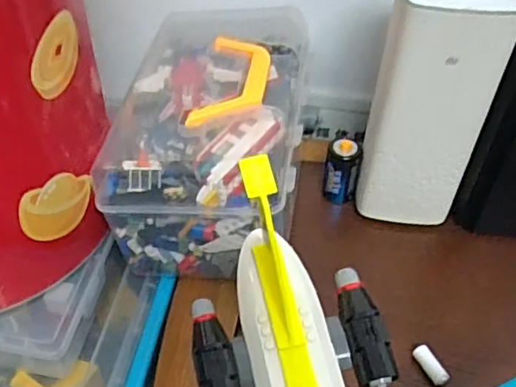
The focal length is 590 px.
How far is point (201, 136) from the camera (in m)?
0.501
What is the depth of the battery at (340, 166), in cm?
57.8
